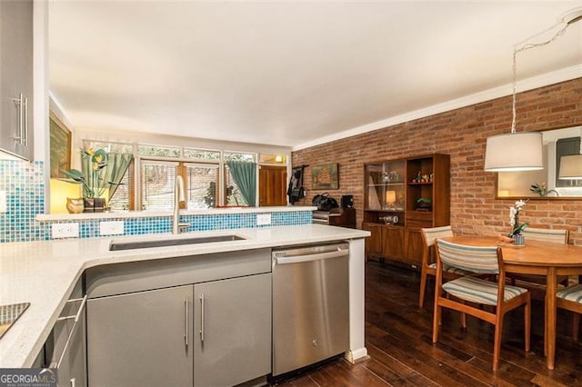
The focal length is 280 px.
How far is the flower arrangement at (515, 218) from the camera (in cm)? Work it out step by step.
Endpoints: (518, 199), (517, 235)
True size ≈ 32.5 cm
Size in pixels = √((518 - 517)² + (235 - 199)²) = 36 px
Distance from the camera = focal length × true size / size in pixels = 280 × 32.5 / 36 = 252.8 cm
